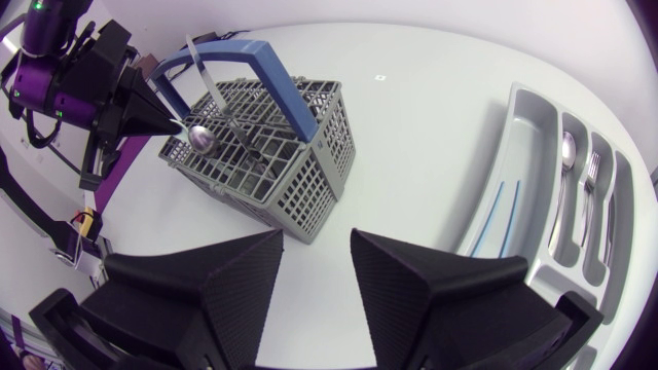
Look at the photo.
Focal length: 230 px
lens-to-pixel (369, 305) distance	9.8 centimeters.
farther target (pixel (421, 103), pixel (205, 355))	Pixel (421, 103).
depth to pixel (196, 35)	103.4 centimeters.
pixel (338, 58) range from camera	47.8 centimeters.
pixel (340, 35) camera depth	54.7 centimeters.
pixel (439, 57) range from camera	39.4 centimeters.
